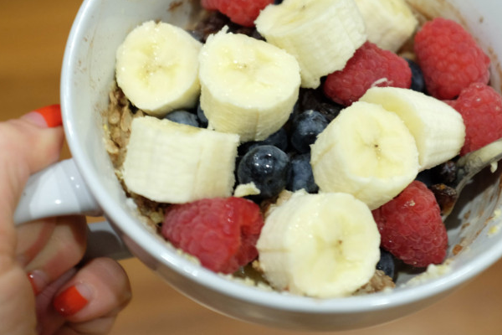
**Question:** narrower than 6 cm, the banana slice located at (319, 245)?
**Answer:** Yes

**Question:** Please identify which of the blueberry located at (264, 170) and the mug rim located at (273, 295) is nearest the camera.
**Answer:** The mug rim

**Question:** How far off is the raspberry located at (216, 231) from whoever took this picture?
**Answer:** Approximately 17.5 cm

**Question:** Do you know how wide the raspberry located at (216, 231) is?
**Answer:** Approximately 2.3 cm

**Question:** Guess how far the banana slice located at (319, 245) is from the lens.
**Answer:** Approximately 17.8 cm

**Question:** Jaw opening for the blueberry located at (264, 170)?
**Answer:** Approximately 1.3 cm

